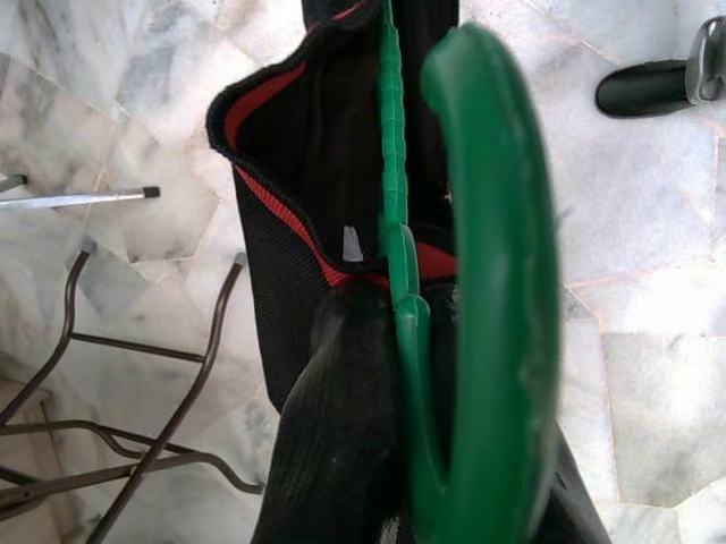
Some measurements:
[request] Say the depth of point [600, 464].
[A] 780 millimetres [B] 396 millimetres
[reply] [A] 780 millimetres
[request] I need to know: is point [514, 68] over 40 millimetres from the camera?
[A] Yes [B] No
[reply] [A] Yes
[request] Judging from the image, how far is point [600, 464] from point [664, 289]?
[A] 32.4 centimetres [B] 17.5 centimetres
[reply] [A] 32.4 centimetres
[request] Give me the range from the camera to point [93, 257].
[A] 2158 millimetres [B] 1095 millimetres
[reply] [B] 1095 millimetres
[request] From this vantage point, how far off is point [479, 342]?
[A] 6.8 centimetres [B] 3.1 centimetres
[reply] [A] 6.8 centimetres
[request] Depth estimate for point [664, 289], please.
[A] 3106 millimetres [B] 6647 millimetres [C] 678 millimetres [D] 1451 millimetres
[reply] [C] 678 millimetres
